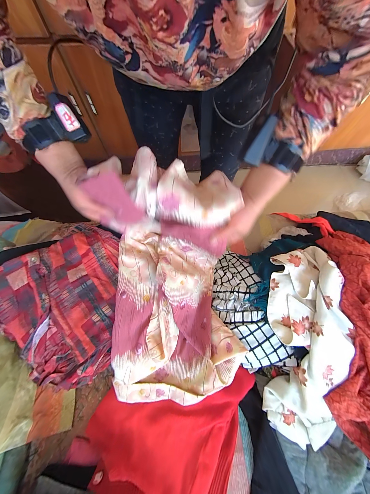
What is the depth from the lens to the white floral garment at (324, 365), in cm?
35.2
